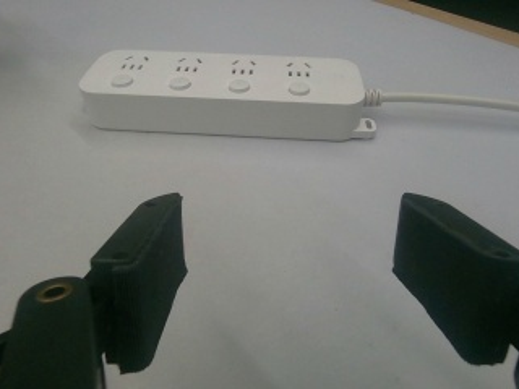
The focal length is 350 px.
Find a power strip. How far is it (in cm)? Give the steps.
Pixel: (266, 96)
Edges: (80, 87), (363, 101)
Size in pixels = √((363 − 80)² + (101 − 87)²) = 283 px
Actual size ≈ 19.5 cm
Distance from the camera = focal length × actual size / size in pixels = 350 × 19.5 / 283 = 24.1 cm
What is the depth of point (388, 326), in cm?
16.1
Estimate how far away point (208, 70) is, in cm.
26.2
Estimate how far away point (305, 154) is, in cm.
24.4
